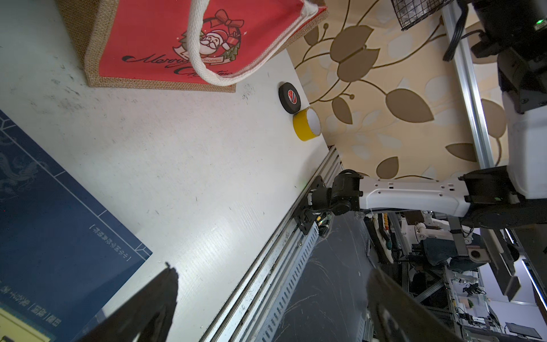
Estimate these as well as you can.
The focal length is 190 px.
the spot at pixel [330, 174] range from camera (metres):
0.692
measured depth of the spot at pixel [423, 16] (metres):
0.403
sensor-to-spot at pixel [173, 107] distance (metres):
0.324
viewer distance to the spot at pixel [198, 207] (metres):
0.321
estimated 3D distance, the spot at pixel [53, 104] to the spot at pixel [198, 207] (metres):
0.210
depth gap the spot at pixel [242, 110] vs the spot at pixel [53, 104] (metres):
0.220
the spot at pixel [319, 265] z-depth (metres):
0.529
